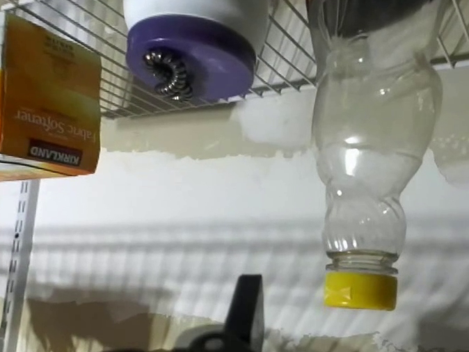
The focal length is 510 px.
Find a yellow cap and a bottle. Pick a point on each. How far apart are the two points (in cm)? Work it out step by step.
Yellow cap: pixel (357, 289), depth ~ 23.4 cm
Bottle: pixel (378, 88), depth ~ 25.9 cm
Offset in the image plane ~ 10.0 cm
Depth offset = 25.9 - 23.4 = 2.5 cm
Distance = sqrt(offset in the image plane**2 + depth offset**2) = sqrt(10.0**2 + 2.5**2) = 10.3 cm
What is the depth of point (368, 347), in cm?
53.7
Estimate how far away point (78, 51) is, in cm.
50.8
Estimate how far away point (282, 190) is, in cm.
62.3
